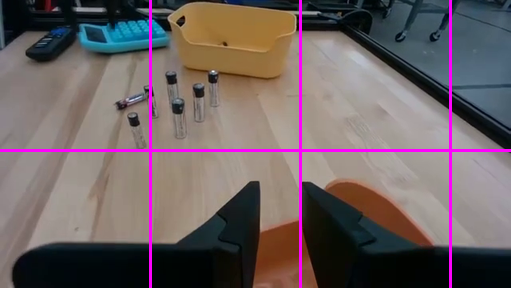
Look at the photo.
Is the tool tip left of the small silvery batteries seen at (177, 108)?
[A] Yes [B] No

[B]

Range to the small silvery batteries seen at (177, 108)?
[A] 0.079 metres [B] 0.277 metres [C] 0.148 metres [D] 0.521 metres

[B]

